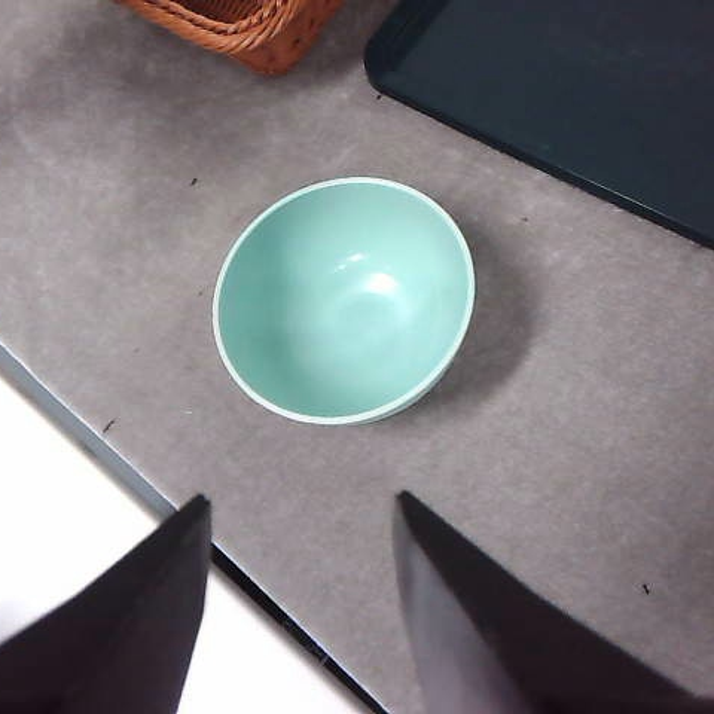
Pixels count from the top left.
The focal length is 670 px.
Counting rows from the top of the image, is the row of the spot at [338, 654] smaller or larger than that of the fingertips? larger
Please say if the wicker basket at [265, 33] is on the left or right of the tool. left
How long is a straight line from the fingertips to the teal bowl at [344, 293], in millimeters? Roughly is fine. approximately 245 millimeters
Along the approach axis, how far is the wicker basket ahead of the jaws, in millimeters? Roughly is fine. approximately 293 millimeters
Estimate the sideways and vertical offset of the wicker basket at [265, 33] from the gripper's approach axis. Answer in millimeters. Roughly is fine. left by 18 millimeters, up by 102 millimeters
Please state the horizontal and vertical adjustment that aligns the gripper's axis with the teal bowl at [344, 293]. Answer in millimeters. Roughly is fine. right by 24 millimeters, down by 27 millimeters
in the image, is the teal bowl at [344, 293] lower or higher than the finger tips higher
